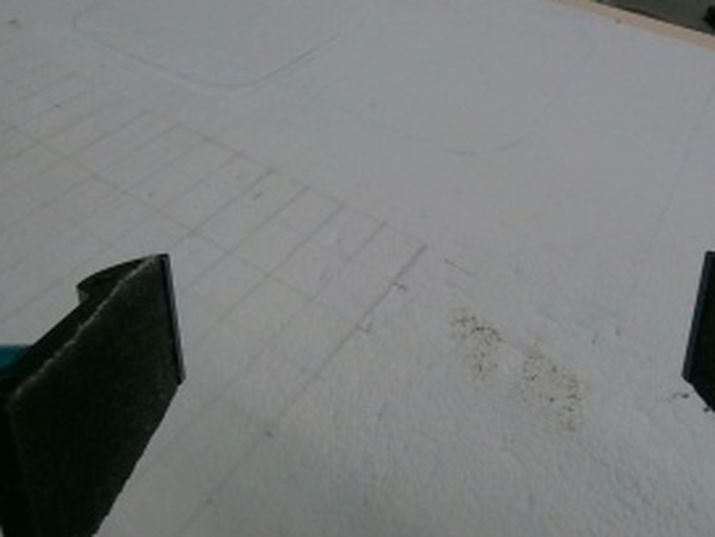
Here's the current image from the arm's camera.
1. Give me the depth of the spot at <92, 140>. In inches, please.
10.4 in
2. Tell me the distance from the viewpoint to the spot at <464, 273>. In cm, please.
21.5 cm
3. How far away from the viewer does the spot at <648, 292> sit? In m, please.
0.211 m
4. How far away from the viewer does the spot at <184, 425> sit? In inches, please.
6.7 in
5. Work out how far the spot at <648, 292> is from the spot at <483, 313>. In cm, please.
6.6 cm
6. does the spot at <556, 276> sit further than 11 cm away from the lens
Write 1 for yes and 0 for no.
1
